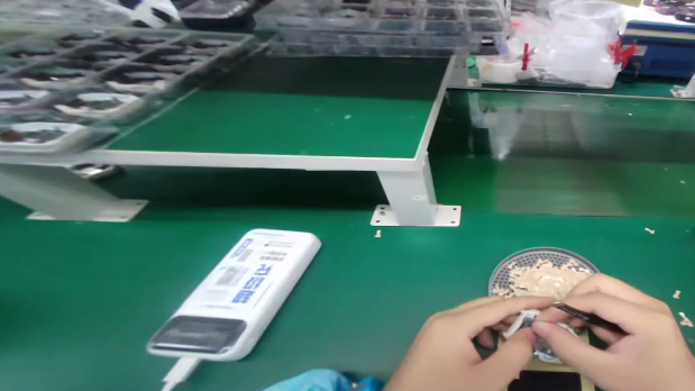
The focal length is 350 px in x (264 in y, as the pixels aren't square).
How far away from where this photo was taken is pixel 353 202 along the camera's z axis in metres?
0.48

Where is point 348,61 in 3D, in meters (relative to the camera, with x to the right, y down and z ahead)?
(0.001, -0.238, 0.519)

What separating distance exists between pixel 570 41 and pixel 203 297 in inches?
27.36

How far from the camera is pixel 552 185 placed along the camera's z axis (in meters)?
0.41

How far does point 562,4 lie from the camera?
1.712ft

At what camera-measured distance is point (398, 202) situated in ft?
1.23

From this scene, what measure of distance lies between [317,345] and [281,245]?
0.13 meters

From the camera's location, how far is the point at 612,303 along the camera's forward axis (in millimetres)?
192

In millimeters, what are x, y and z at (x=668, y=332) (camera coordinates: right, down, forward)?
(188, 120, 163)

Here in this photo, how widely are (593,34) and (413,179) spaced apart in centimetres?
58.3

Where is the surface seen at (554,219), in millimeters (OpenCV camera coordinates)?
(230, 41, 370)

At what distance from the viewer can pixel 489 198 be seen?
43.9 centimetres

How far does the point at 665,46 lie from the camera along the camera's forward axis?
0.53 m

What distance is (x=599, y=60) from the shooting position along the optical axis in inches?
20.91

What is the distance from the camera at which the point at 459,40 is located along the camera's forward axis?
1.409 feet
